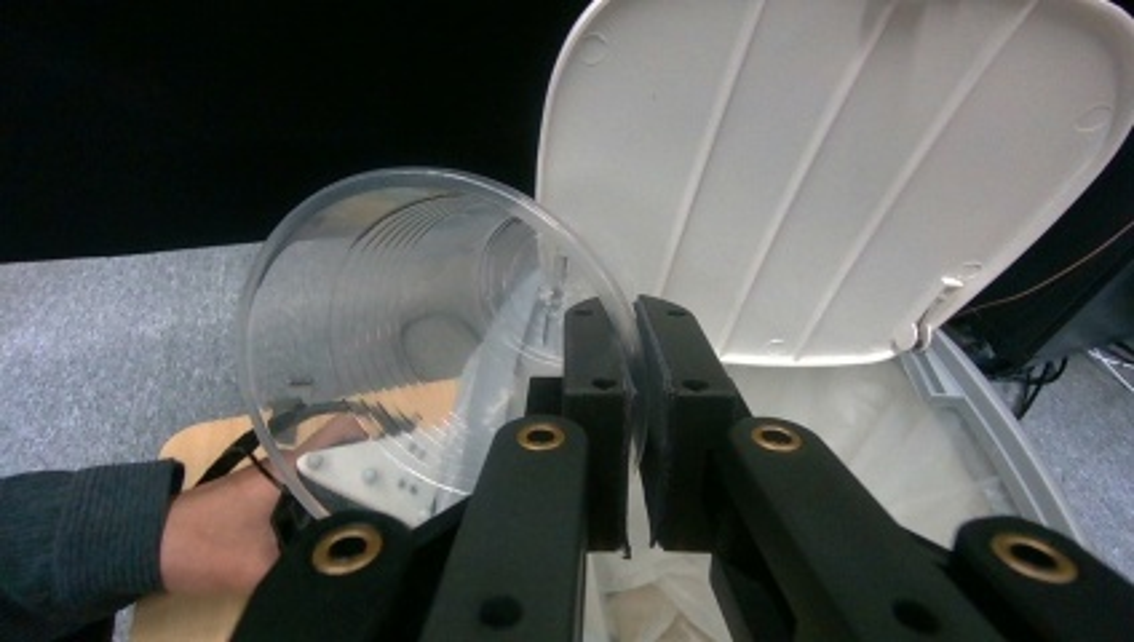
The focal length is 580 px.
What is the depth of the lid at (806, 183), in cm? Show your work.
Physical span ≈ 17.0 cm
Opposite edges: (538, 183), (1087, 183)
Apparent span = 1087 - 538 = 549 px
Distance from the camera = focal length * physical span / apparent span = 580 * 17.0 / 549 = 18.0 cm
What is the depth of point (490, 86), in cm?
110.6
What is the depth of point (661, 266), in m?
0.212
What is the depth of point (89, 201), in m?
1.038
